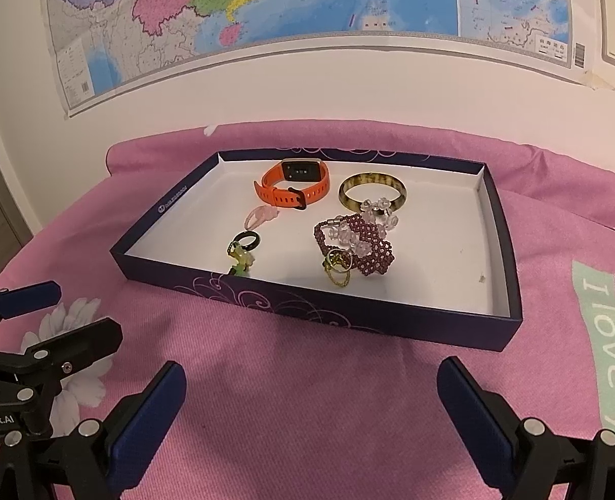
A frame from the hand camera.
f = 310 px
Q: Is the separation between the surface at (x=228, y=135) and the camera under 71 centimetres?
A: yep
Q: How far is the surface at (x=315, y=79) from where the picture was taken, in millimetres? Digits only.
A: 340
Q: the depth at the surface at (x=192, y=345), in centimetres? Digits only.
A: 18.2
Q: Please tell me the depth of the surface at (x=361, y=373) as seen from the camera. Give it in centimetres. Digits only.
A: 15.5
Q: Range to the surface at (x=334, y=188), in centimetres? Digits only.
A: 29.6
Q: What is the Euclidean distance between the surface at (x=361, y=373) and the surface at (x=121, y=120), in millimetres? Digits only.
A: 601
